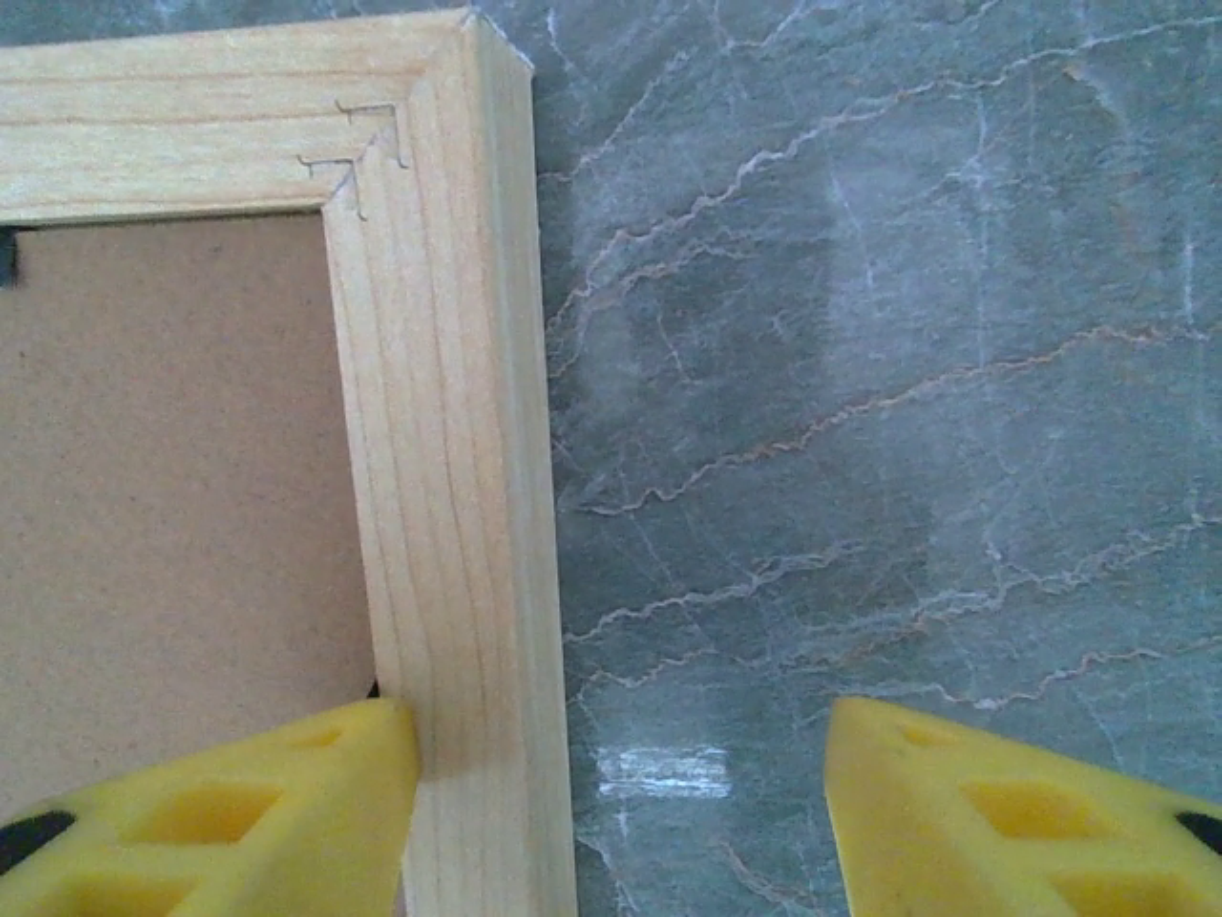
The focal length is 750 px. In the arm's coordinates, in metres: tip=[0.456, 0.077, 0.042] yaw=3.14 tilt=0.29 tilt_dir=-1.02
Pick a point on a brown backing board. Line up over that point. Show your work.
Brown backing board: at (184, 612)
Going straight down, the gripper lands at: (644, 650)
Error right in the picture ≈ -0.069 m
Error up in the picture ≈ 0.007 m
Picture right, in the arm's axes = (cos(yaw), sin(yaw)) = (cos(3.14), sin(3.14)) = (-1.000, 0.002)
Picture up, in the arm's axes = (-sin(yaw), cos(yaw)) = (-0.002, -1.000)
Move = error right * picture right + error up * picture up = -0.069 * (-1.000, 0.002) + 0.007 * (-0.002, -1.000) = (0.069, -0.007) m
New position = tip + move = (0.456, 0.077) + (0.069, -0.007) = (0.525, 0.070) m
Length of the move = sqrt(0.069^2 + (-0.007)^2) = 0.069 m
Lined up before the move (within 0.02 m)? 0.069 >= 0.02, so no
